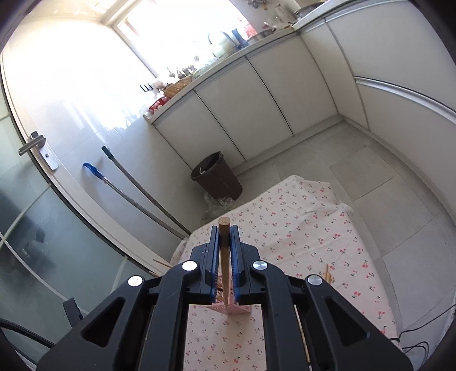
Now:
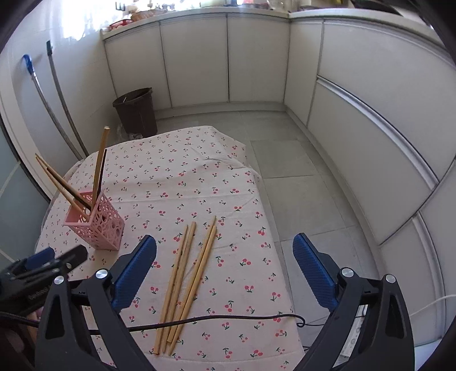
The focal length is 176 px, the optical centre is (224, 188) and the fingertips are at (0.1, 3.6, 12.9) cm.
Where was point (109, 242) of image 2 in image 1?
[243, 308]
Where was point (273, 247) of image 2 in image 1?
[376, 274]
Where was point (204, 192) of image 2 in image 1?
[312, 245]
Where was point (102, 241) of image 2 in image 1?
[236, 309]
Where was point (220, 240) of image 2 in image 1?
[334, 282]
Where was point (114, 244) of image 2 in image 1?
[247, 308]
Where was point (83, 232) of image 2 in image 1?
[218, 307]
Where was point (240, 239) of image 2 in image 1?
[350, 277]
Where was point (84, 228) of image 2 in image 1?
[220, 305]
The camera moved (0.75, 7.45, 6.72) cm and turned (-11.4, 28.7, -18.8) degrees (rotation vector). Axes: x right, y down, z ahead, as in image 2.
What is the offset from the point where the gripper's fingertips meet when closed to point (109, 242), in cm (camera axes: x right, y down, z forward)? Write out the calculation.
In image 1: (243, 308)
Lens distortion: too large to triangulate
Estimated depth ≈ 25.6 cm
Right of the camera ≈ -20.7 cm
Down from the camera ≈ 9.7 cm
Offset = (right, down, depth) − fingertips = (-20.7, 9.7, 25.6) − (0.1, 3.6, 12.9) = (-20.8, 6.1, 12.7) cm
Is that point where the fingertips would close? no
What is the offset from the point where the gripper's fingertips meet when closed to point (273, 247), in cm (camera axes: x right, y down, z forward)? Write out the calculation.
In image 1: (376, 274)
Lens distortion: too large to triangulate
Estimated depth ≈ 28.4 cm
Right of the camera ≈ 8.4 cm
Down from the camera ≈ 10.2 cm
Offset = (right, down, depth) − fingertips = (8.4, 10.2, 28.4) − (0.1, 3.6, 12.9) = (8.3, 6.6, 15.5) cm
Is that point where the fingertips would close? no
